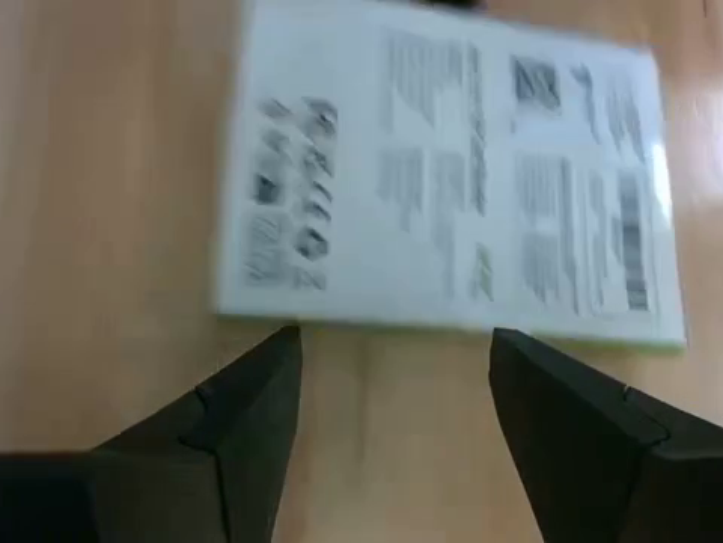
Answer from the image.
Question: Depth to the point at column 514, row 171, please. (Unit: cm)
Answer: 11.2

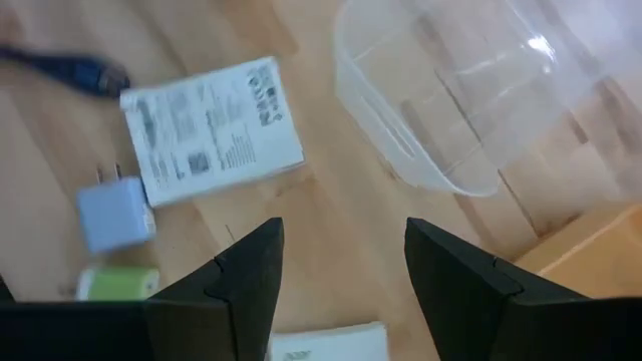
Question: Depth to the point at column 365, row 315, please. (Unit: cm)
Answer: 25.2

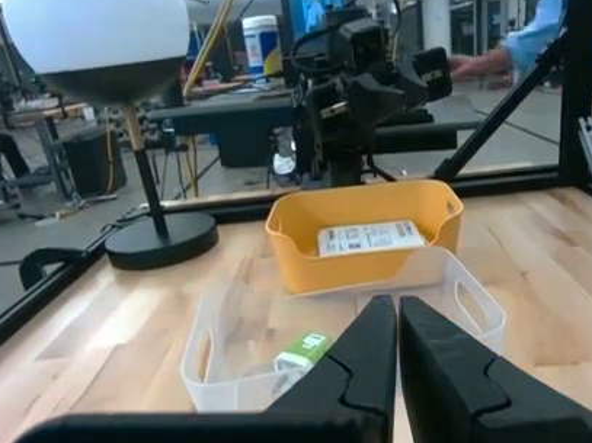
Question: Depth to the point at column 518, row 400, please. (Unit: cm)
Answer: 5.7

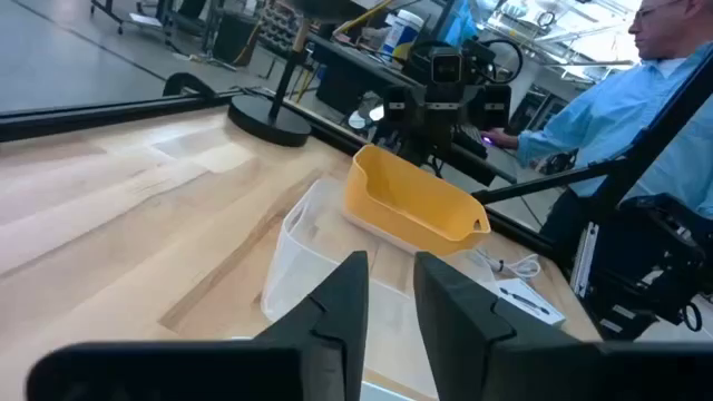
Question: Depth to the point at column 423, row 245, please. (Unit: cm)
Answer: 45.0

